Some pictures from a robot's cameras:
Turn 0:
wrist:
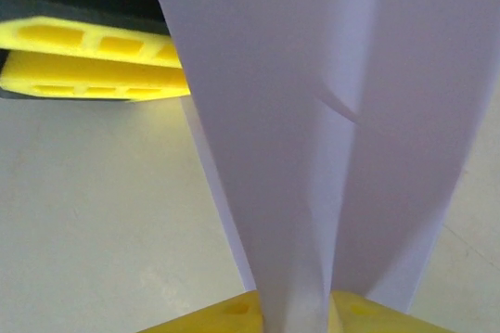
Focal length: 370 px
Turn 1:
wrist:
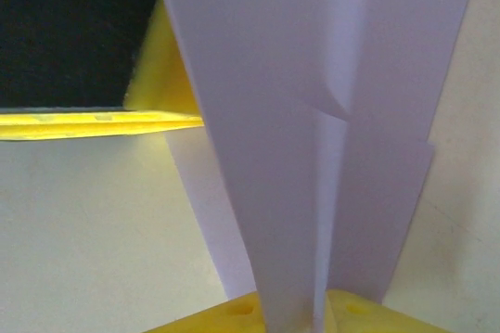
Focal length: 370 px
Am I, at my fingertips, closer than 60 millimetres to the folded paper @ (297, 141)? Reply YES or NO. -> YES.
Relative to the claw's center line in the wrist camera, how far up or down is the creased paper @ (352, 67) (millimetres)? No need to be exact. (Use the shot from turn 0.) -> Up 53 millimetres.
